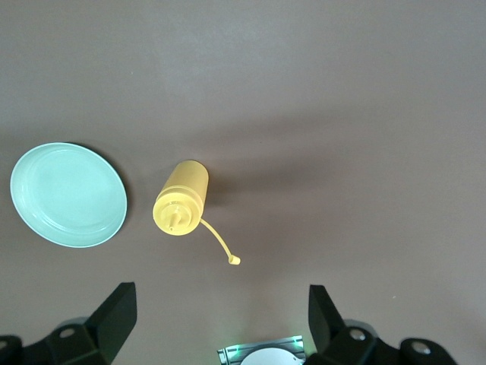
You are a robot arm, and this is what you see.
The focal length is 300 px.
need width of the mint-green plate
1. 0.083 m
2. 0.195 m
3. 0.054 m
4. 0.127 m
2
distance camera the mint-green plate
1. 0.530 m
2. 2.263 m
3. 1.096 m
1
